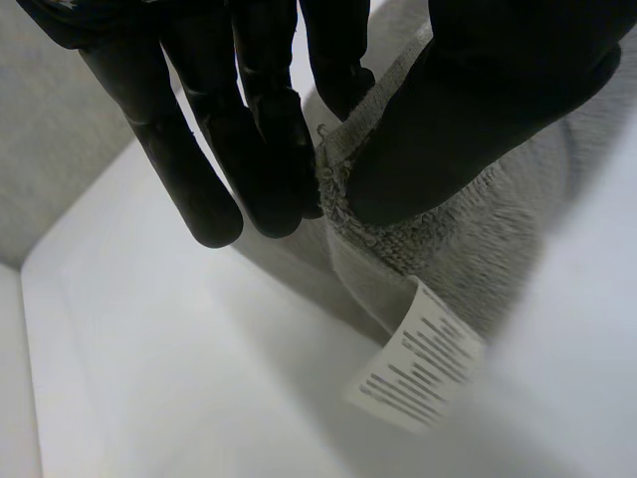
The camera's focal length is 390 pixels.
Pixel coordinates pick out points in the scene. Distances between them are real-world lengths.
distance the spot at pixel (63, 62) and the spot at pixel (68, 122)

0.09 meters.

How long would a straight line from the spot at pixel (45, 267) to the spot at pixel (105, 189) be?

0.14 meters.

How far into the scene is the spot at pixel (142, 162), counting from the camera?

0.59 meters.

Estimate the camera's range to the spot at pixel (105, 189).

0.61 meters.

